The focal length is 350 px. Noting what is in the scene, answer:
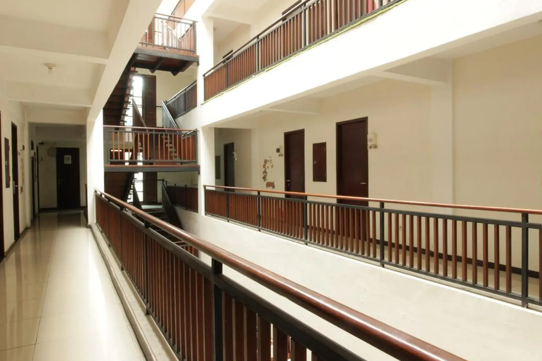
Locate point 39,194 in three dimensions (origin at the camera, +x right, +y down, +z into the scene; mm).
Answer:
(-7626, 482, 12571)

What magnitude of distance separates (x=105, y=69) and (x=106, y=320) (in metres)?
2.74

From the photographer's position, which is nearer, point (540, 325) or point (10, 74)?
point (540, 325)

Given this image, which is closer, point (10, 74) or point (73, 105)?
point (10, 74)

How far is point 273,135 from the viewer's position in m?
9.59

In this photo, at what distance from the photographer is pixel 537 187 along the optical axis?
3.95 m

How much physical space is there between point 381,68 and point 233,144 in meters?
8.37

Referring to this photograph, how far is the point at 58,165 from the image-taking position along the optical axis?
1286cm

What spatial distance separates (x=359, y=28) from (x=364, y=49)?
0.94 feet

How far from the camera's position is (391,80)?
19.3 ft

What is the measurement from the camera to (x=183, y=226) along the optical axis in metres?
10.7

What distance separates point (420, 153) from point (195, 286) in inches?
185

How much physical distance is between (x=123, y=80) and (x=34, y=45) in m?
5.17

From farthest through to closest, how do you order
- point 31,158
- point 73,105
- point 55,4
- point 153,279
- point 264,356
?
point 31,158
point 73,105
point 55,4
point 153,279
point 264,356

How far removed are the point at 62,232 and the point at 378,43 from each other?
7.07m

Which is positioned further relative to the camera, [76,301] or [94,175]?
[94,175]

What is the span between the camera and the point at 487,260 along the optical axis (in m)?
2.89

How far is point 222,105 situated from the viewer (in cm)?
796

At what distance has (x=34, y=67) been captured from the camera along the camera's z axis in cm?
493

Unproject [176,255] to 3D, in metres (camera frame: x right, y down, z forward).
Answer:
(-0.51, 0.41, 1.98)

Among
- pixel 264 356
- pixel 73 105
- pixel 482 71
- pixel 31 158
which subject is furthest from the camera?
pixel 31 158

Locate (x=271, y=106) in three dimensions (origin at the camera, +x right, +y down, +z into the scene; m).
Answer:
(0.03, -1.40, 6.70)

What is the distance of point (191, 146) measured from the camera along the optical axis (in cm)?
945
